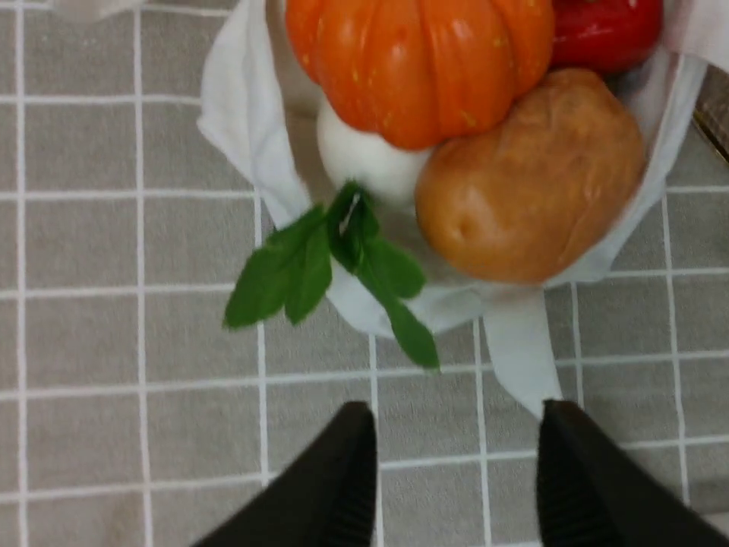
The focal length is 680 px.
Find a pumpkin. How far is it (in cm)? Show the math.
Pixel: (422, 65)
Opposite edges: (307, 75), (544, 75)
Size in pixels = 544 - 307 = 237 px
Actual size ≈ 7.2 cm
Distance from the camera = focal length · actual size / size in pixels = 680 · 7.2 / 237 = 20.7 cm
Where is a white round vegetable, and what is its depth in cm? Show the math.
Pixel: (361, 158)
Opposite edges: (317, 137), (416, 183)
Size in pixels = √((416 - 317)² + (183 - 137)²) = 109 px
Actual size ≈ 3.9 cm
Distance from the camera = focal length · actual size / size in pixels = 680 · 3.9 / 109 = 24.3 cm
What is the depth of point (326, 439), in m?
0.10
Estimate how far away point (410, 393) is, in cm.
30.7
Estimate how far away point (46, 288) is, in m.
0.29
